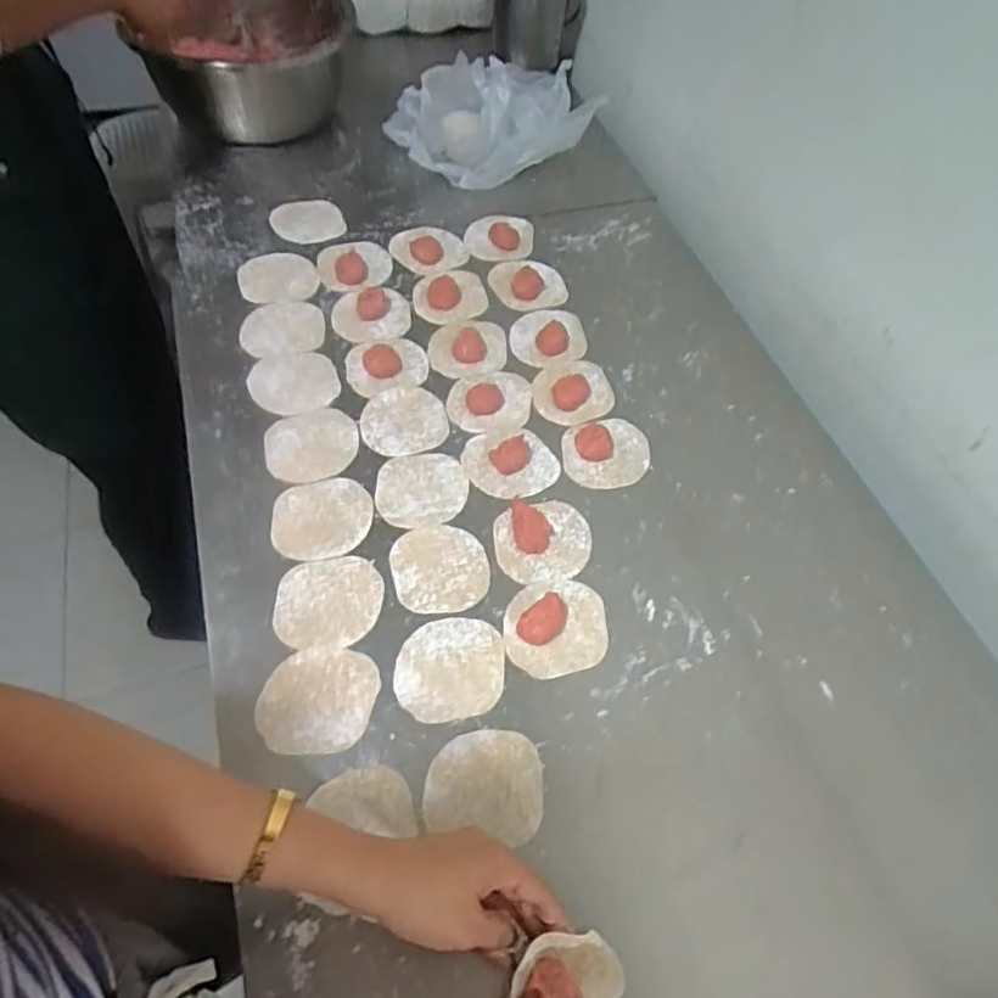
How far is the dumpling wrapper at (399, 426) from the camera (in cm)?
67.3
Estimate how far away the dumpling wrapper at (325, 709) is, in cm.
51.4
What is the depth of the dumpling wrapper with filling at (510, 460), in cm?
64.5
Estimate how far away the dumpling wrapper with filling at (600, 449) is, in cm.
65.7
